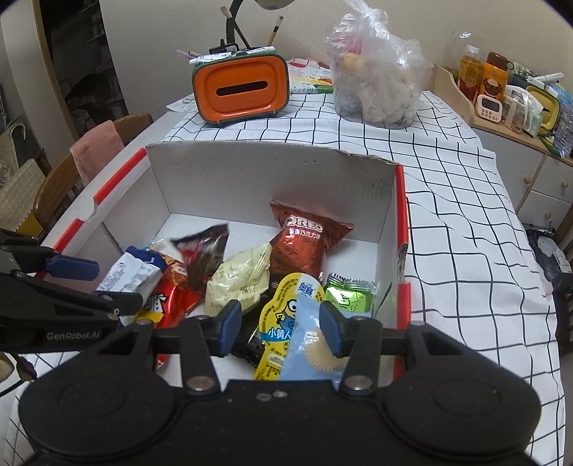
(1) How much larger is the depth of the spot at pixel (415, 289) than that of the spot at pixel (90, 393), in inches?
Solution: 7.8
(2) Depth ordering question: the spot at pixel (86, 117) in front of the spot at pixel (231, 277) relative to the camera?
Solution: no
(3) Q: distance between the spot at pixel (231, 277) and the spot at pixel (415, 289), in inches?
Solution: 7.0
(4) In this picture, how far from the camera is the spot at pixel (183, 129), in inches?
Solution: 19.6
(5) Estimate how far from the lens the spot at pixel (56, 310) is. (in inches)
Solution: 3.7
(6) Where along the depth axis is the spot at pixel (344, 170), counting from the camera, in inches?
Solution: 9.1
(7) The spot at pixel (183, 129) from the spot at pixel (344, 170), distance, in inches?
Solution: 16.2
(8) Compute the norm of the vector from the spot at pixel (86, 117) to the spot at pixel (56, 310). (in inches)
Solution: 141.2
